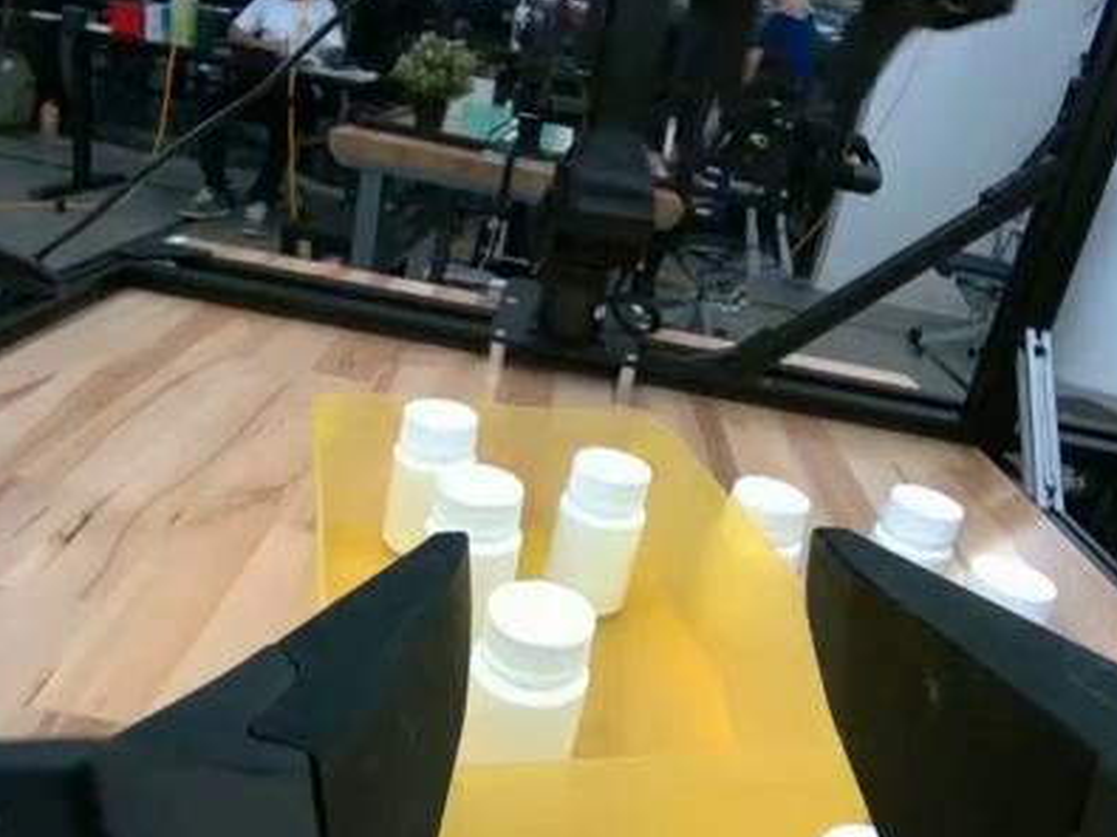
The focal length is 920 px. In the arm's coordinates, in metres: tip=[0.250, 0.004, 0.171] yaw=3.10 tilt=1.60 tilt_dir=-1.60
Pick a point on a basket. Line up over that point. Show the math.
Basket: pixel (363, 507)
Going straight down, the gripper lands: below the picture
Error right in the picture ≈ -0.086 m
Error up in the picture ≈ 0.323 m
Picture right, in the arm's axes = (cos(yaw), sin(yaw)) = (cos(3.10), sin(3.10)) = (-0.999, 0.042)
Picture up, in the arm's axes = (-sin(yaw), cos(yaw)) = (-0.042, -0.999)
Move = error right * picture right + error up * picture up = -0.086 * (-0.999, 0.042) + 0.323 * (-0.042, -0.999) = (0.072, -0.326) m
Goal = tip + move = (0.250, 0.004) + (0.072, -0.326) = (0.322, -0.322) m
Distance to move = sqrt(0.072^2 + (-0.326)^2) = 0.334 m
Lined up before the move (within 0.02 m)? 0.334 >= 0.02, so no
